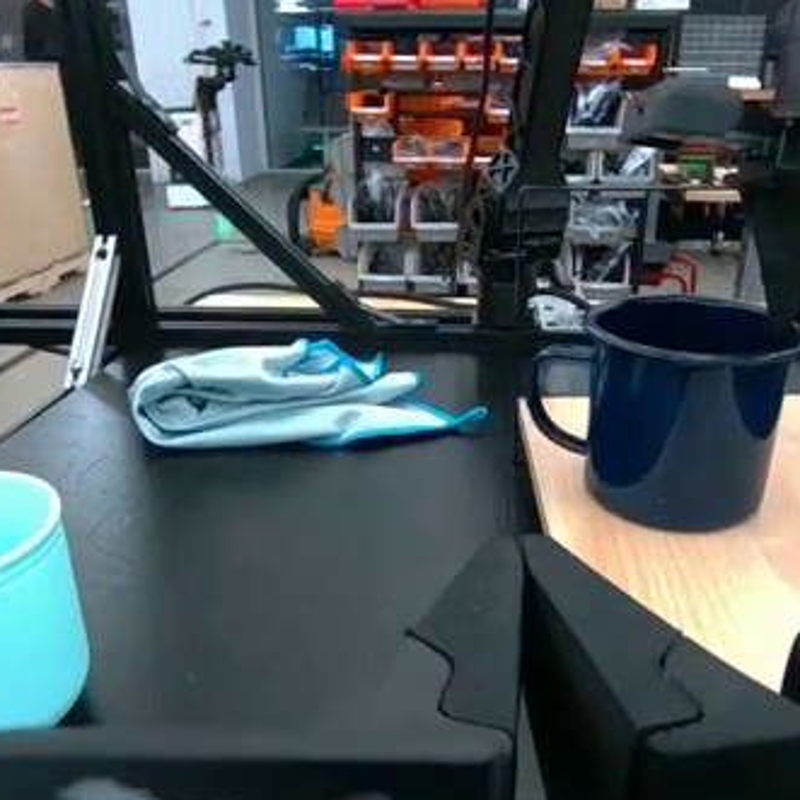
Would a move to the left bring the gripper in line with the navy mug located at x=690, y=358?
Nope.

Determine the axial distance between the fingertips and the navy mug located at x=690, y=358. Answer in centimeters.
23

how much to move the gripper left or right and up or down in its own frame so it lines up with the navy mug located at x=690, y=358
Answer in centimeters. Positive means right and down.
(10, 3)

